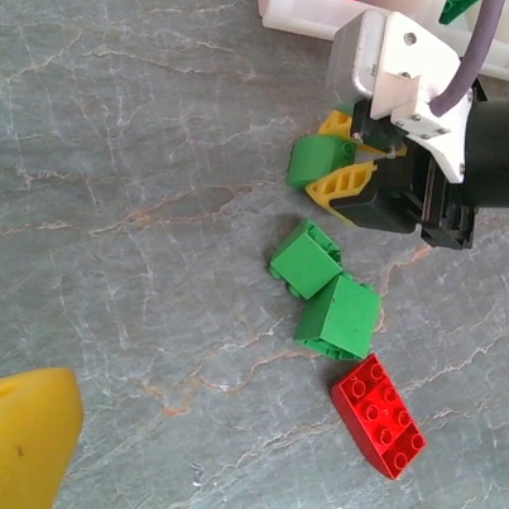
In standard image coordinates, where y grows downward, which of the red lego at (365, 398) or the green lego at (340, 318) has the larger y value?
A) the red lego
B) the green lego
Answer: A
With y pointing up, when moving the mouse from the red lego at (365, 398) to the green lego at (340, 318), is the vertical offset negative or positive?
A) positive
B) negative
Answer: A
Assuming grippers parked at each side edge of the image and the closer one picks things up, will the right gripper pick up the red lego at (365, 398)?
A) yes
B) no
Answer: A
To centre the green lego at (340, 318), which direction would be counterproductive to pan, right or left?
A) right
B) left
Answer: B
